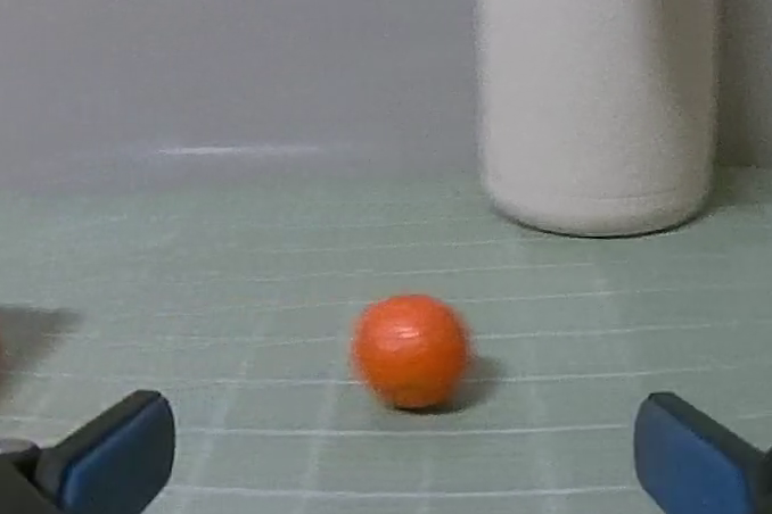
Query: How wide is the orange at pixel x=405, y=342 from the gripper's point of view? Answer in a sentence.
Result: The width across the orange at pixel x=405, y=342 works out to 4.1 centimeters.
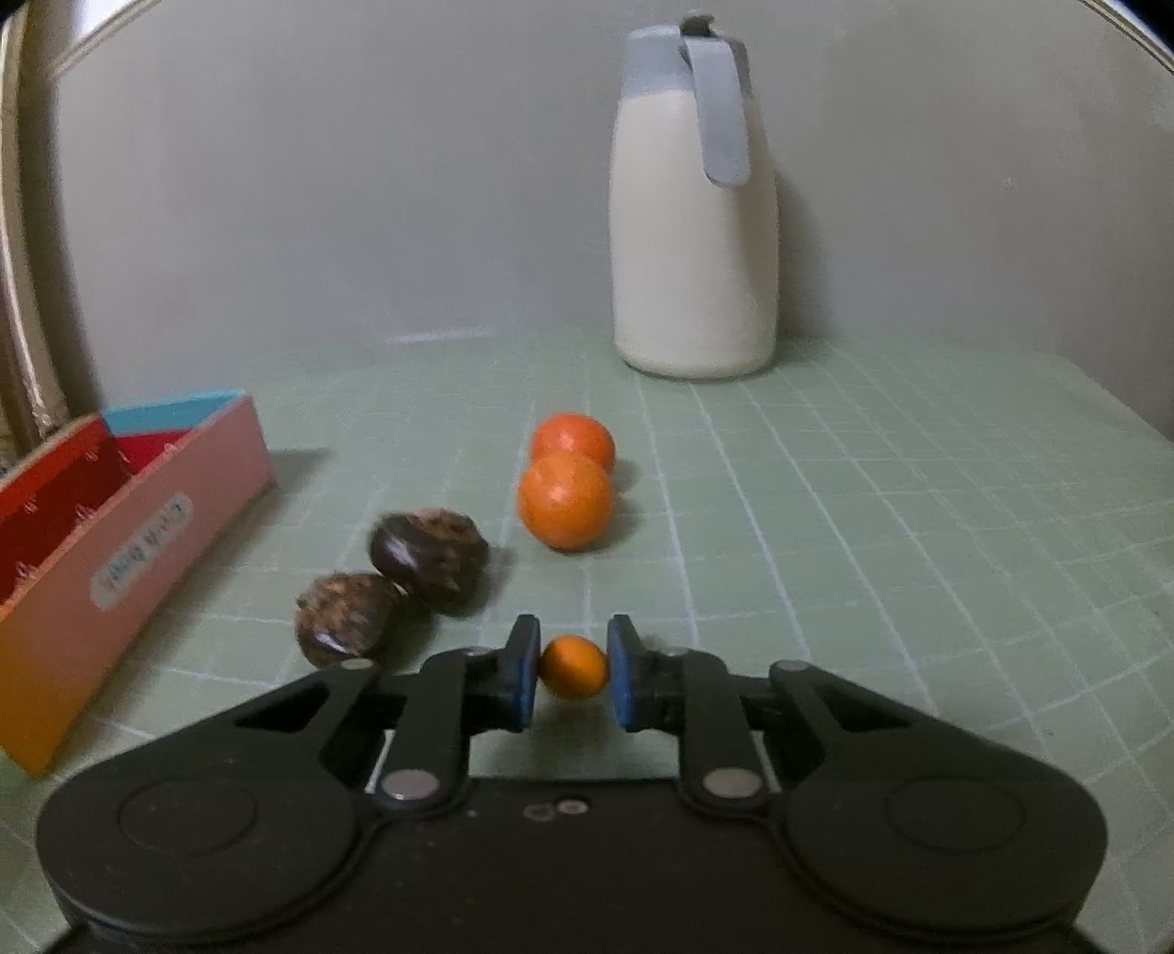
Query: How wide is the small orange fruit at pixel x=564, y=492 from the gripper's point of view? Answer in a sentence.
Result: The width across the small orange fruit at pixel x=564, y=492 works out to 3.9 centimeters.
